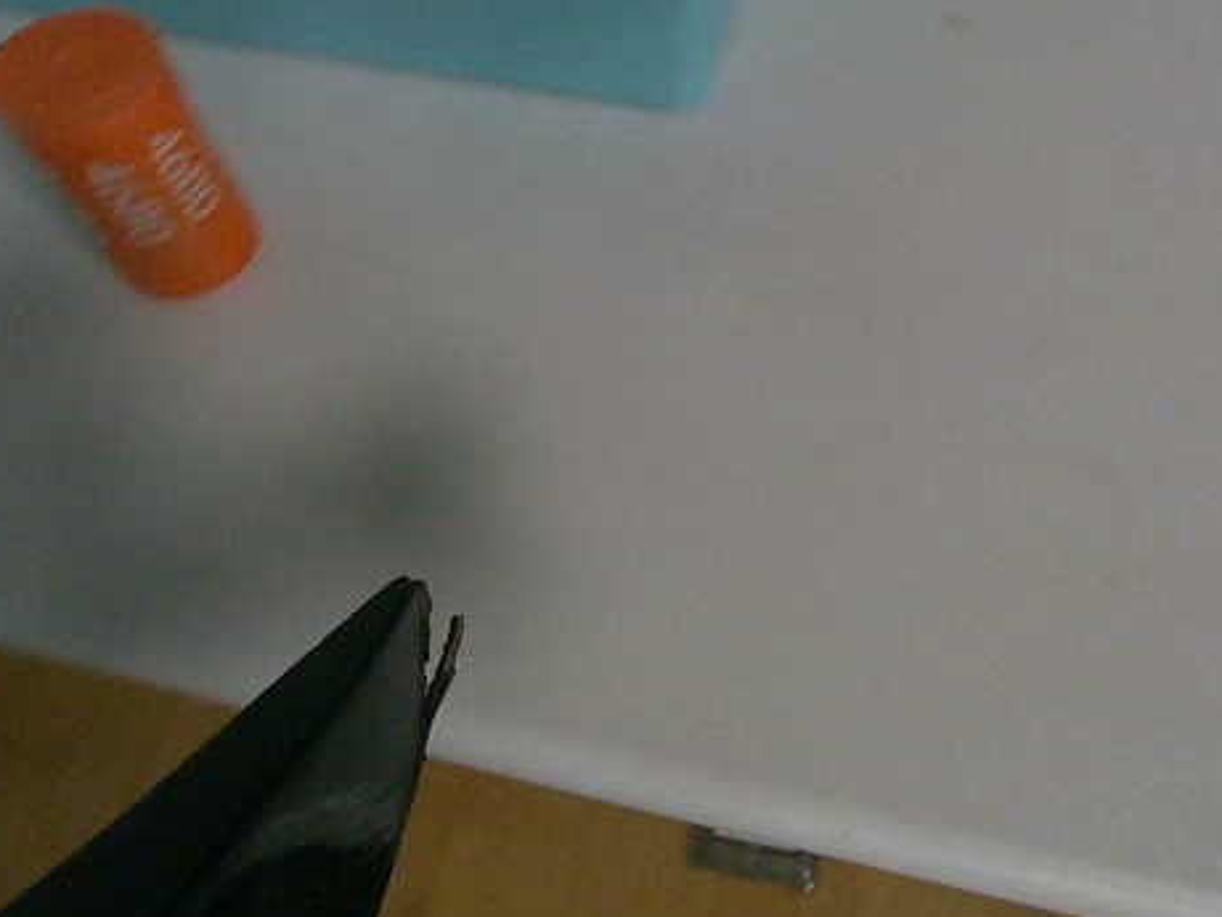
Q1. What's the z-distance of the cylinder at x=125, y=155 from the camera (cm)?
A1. approx. 28.6 centimeters

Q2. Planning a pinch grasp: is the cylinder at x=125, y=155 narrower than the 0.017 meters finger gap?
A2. no

